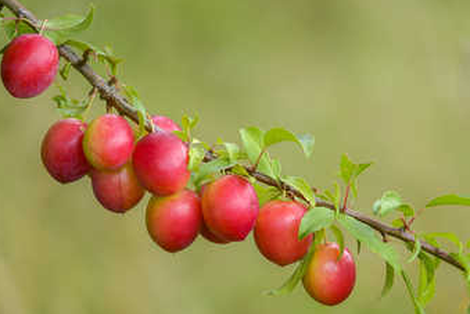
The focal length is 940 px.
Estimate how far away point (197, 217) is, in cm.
42.8
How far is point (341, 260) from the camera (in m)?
0.43
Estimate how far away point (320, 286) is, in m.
0.43
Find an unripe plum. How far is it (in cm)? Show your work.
Position in the image: (229, 207)
Edge pixels: (226, 175), (233, 241)
Size in the image = sqrt((233 - 226)^2 + (241 - 175)^2) = 66 px
Physical size: about 2.9 cm
Depth = focal length * physical size / size in the image = 940 * 2.9 / 66 = 41.3 cm
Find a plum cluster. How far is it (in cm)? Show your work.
Position in the image: (168, 182)
Edge pixels: (2, 77), (351, 291)
Size in the image = sqrt((351 - 2)^2 + (291 - 77)^2) = 409 px
Physical size: about 18.2 cm
Depth = focal length * physical size / size in the image = 940 * 18.2 / 409 = 41.8 cm
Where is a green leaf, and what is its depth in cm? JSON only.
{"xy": [416, 309], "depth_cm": 42.7}
